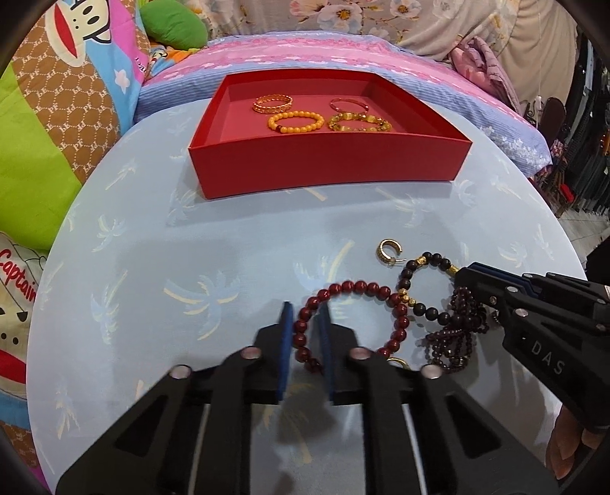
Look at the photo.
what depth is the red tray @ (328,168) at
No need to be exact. 7 inches
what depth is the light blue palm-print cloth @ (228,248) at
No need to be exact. 6 inches
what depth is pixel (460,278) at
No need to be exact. 5 inches
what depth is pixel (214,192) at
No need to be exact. 7 inches
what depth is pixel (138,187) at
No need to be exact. 7 inches
